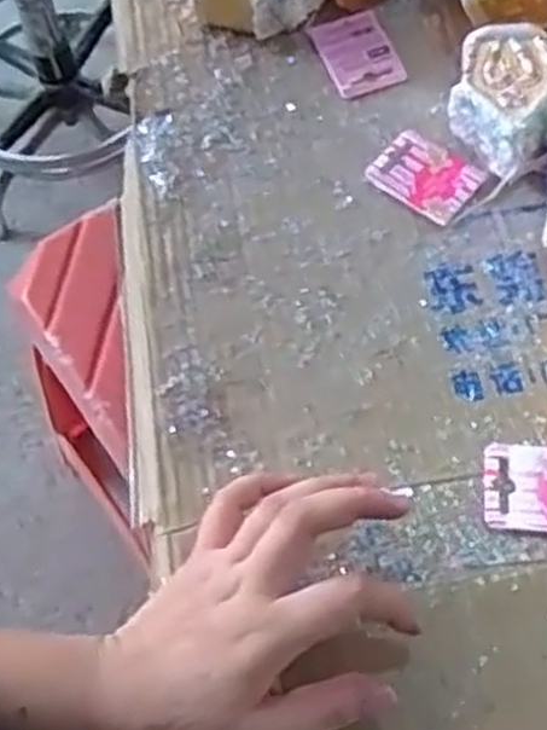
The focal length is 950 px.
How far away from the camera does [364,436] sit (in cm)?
50.6

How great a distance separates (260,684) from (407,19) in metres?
0.447

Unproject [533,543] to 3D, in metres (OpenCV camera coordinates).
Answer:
(0.130, 0.089, 0.475)

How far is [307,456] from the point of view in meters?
0.505

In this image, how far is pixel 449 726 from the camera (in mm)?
436

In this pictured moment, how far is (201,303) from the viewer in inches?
21.51

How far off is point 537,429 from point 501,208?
5.64 inches

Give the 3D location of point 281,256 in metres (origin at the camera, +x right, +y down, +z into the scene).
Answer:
(0.005, -0.063, 0.553)

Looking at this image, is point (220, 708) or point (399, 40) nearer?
point (220, 708)

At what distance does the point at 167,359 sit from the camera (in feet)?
1.739

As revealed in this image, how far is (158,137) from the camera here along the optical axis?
0.592m

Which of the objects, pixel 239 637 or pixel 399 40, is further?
pixel 399 40

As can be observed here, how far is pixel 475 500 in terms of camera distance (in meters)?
0.488

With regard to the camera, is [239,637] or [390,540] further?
[390,540]

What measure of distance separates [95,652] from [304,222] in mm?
269

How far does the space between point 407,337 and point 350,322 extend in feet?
0.110

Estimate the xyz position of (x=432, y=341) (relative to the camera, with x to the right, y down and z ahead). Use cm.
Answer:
(8.9, -1.3, 52.9)

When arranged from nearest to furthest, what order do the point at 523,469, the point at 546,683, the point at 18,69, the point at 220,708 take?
1. the point at 220,708
2. the point at 546,683
3. the point at 523,469
4. the point at 18,69

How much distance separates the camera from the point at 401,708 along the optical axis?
441 millimetres

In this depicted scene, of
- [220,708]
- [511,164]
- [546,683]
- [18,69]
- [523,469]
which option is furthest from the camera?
[18,69]

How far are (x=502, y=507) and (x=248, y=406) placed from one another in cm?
14.3

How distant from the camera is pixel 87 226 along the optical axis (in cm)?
83.6

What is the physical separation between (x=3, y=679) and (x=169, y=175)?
0.993ft
